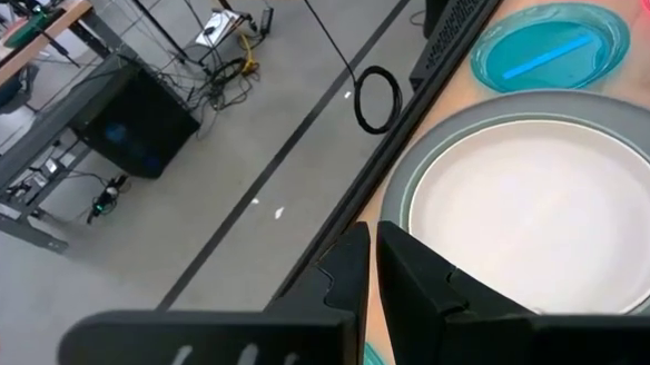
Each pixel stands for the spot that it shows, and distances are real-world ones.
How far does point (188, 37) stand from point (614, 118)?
313.7 cm

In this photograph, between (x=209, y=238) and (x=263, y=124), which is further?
(x=263, y=124)

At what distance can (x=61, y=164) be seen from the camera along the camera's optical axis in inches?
92.09

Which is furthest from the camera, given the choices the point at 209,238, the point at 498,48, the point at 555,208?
the point at 209,238

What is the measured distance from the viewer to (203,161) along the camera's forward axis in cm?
214.9

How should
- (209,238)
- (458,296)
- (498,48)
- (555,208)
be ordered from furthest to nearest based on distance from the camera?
(209,238)
(498,48)
(555,208)
(458,296)

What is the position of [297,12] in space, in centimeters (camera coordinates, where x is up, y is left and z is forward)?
(125.6, 20.0, 266.2)

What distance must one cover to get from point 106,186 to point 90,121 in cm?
61.8

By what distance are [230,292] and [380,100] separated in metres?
1.100

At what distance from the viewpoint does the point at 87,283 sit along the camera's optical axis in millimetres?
1997

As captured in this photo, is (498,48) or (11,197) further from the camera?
(11,197)

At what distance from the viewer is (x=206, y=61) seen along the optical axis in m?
2.673

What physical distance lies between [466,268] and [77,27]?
2.706 metres

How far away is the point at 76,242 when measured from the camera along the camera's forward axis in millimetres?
2274

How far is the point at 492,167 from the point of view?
1.127ft

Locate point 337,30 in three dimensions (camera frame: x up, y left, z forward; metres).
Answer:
(0.972, -0.084, 2.295)

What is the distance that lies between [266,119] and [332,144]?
1.769ft

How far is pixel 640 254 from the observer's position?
0.246m

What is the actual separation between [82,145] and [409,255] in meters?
2.833

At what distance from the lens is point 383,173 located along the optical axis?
403 mm

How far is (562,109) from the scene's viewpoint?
34.1 centimetres

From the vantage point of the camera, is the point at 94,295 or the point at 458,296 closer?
the point at 458,296

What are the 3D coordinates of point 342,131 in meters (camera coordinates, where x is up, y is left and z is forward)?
(0.248, -0.086, 1.769)
